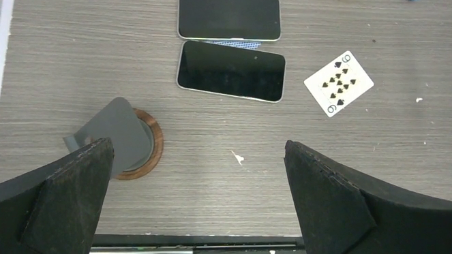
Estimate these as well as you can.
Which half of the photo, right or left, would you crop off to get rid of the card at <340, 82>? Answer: right
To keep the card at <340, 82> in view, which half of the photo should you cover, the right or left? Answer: left
